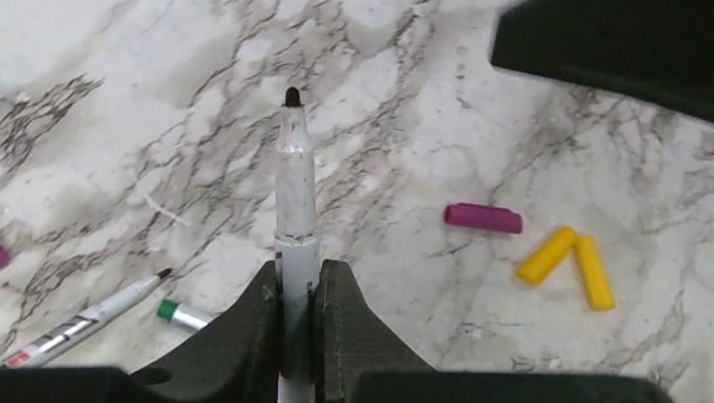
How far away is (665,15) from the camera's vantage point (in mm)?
112

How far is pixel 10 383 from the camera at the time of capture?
32 millimetres

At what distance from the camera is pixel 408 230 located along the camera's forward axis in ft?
0.951

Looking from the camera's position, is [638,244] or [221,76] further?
[638,244]

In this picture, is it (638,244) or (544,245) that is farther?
(638,244)

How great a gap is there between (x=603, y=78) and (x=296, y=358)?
0.082m

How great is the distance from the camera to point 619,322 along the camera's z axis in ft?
1.004

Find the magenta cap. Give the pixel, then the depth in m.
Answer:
(482, 218), 0.294 m

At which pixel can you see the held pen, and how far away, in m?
(296, 174), 0.110 m

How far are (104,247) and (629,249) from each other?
28.6 cm

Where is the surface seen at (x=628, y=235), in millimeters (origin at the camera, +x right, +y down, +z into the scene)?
(158, 20, 324)

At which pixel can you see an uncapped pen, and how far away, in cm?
[89,321], 22.9 cm

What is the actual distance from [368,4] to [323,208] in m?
0.132

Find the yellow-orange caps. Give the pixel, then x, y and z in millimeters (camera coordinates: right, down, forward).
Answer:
(546, 254), at (102, 29, 298)

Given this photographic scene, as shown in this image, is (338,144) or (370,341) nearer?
(370,341)

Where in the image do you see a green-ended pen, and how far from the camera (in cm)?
(186, 312), 24.2 cm

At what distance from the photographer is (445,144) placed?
12.24 inches

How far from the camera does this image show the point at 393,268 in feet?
0.923

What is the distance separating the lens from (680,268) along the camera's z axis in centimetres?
32.7

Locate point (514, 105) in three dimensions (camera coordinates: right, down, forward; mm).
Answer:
(94, -57, 330)

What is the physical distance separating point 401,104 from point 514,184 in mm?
79

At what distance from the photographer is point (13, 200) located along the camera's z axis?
9.59 inches
